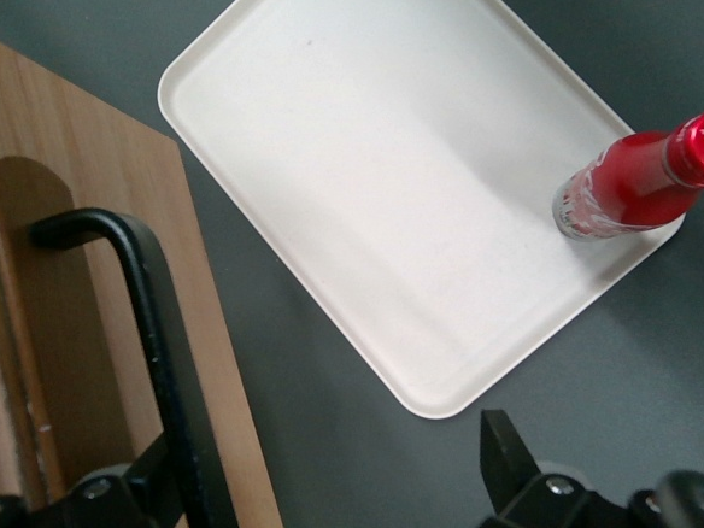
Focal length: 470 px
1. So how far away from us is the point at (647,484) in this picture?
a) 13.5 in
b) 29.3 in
a)
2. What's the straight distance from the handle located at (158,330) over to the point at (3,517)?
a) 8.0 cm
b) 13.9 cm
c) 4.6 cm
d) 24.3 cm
c)
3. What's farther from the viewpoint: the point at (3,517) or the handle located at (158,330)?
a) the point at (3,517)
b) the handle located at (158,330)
b)
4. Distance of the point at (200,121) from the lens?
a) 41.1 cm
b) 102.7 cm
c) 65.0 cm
a)
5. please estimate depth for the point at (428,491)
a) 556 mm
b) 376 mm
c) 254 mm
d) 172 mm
b)
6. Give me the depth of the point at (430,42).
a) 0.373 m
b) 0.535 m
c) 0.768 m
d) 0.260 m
a)
